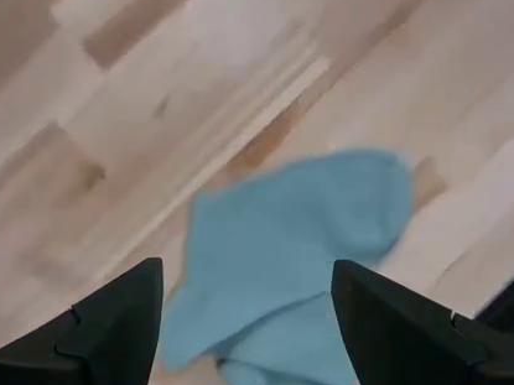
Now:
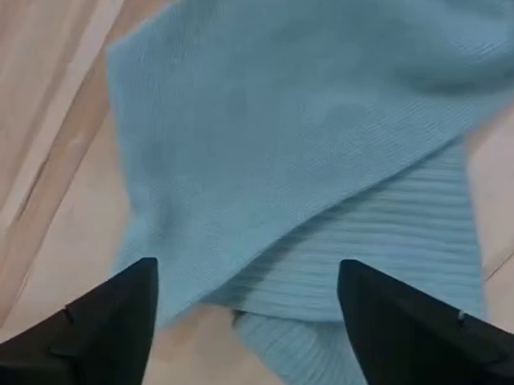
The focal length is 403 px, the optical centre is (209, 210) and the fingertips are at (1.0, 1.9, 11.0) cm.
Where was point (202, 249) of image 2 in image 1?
[216, 316]
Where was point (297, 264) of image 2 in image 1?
[264, 336]
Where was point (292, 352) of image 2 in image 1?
out of view
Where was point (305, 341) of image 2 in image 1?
[260, 381]
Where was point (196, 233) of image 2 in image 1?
[214, 306]
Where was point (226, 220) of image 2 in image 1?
[232, 302]
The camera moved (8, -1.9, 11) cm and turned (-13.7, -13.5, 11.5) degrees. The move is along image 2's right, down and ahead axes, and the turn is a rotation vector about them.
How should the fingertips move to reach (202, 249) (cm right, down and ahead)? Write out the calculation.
Match in image 1: (216, 316)
Lens distortion: small
Corrected for the turn = (216, 316) rotated by (13.7, 13.5, -11.5) degrees = (323, 206)
Shift in x = 323 − 202 = 121 px
Pixels from centre = 323 − 209 = 114 px
Depth = (focal length × move right − pixels from centre × move ahead) ÷ shift = (403 × 8 − 114 × 11) ÷ 121 = (3224 − 1254) ÷ 121 = 1970 ÷ 121 = 16.3 cm
Right of the camera = (x − centre x) × depth ÷ focal length = (202 − 209) × 16.3 ÷ 403 = -0.3 cm
Down from the camera = (y − centre y) × depth ÷ focal length = (249 − 210) × 16.3 ÷ 403 = 1.6 cm
Offset = (right, down, depth) − fingertips = (-0.3, 1.6, 16.3) − (1.0, 1.9, 11.0) = (-1.3, -0.3, 5.3) cm
Between the fingers? no
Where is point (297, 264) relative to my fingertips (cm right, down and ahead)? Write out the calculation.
Match in image 1: (264, 336)
Lens distortion: small
Corrected for the turn = (264, 336) rotated by (13.7, 13.5, -11.5) degrees = (377, 218)
Shift in x = 377 − 297 = 80 px
Pixels from centre = 377 − 209 = 168 px
Depth = (focal length × move right − pixels from centre × move ahead) ÷ shift = (403 × 8 − 168 × 11) ÷ 80 = (3224 − 1848) ÷ 80 = 1376 ÷ 80 = 17.2 cm
Right of the camera = (x − centre x) × depth ÷ focal length = (297 − 209) × 17.2 ÷ 403 = 3.8 cm
Down from the camera = (y − centre y) × depth ÷ focal length = (264 − 210) × 17.2 ÷ 403 = 2.3 cm
Offset = (right, down, depth) − fingertips = (3.8, 2.3, 17.2) − (1.0, 1.9, 11.0) = (2.8, 0.4, 6.2) cm
Between the fingers? no
